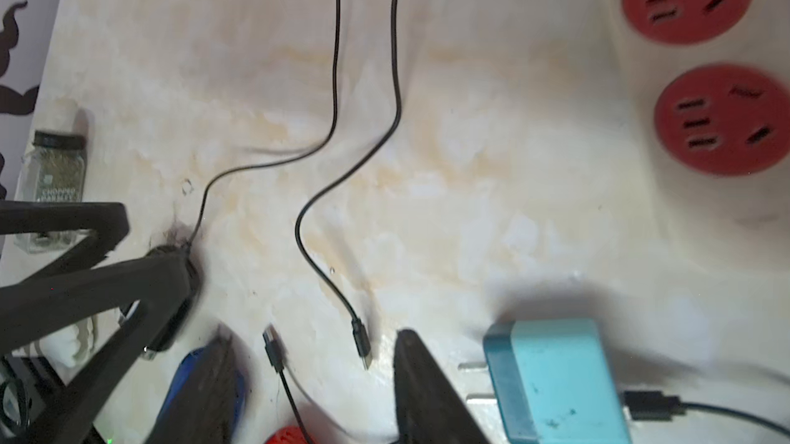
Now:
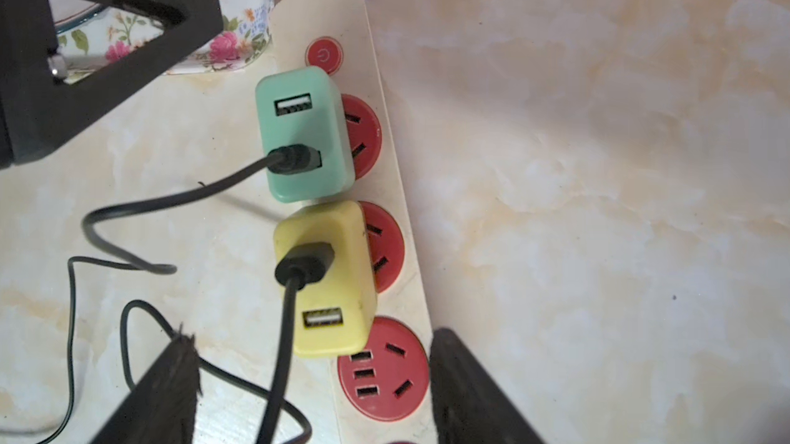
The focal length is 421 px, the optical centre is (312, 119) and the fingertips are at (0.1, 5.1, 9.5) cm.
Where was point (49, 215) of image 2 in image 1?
out of view
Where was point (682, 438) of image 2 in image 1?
out of view
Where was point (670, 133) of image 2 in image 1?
out of view
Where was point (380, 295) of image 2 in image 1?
out of view
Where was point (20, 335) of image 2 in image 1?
[291, 78]
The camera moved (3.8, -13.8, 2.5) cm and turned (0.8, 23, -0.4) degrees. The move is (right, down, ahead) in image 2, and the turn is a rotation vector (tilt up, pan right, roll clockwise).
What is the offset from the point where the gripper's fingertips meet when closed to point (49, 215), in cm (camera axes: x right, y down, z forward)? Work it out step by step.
In image 1: out of view, so can't triangulate
Estimated depth ~ 24.5 cm
Right of the camera ~ -15.3 cm
Down from the camera ~ 5.2 cm
From the fingertips = (right, down, depth) - fingertips = (-15.3, 5.2, 24.5) - (0.1, 5.1, 9.5) = (-15.4, 0.1, 15.0) cm
Between the fingers? no
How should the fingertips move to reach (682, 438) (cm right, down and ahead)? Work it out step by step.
In image 1: out of view, so can't triangulate
Estimated depth ~ 17.8 cm
Right of the camera ~ 15.7 cm
Down from the camera ~ 12.6 cm
From the fingertips = (right, down, depth) - fingertips = (15.7, 12.6, 17.8) - (0.1, 5.1, 9.5) = (15.6, 7.5, 8.3) cm
Between the fingers? no
